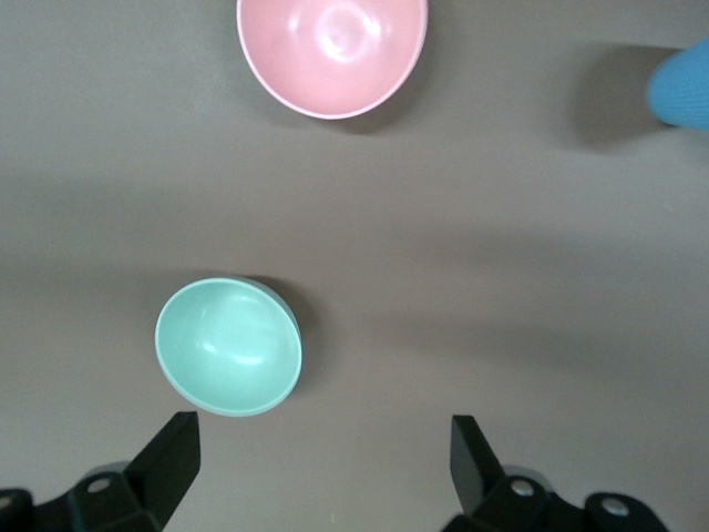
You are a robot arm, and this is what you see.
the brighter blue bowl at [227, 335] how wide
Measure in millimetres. 134
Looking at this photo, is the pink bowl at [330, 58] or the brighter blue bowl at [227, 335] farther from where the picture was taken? brighter blue bowl
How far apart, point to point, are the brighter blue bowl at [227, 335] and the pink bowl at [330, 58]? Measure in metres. 0.276
